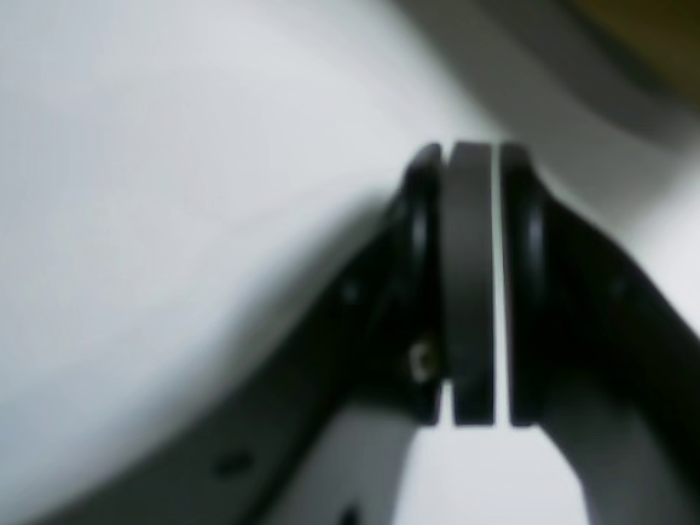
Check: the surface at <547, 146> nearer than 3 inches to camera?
No
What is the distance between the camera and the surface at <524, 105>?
About 5.4 inches
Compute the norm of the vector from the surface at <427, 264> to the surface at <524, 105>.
About 2.3 inches
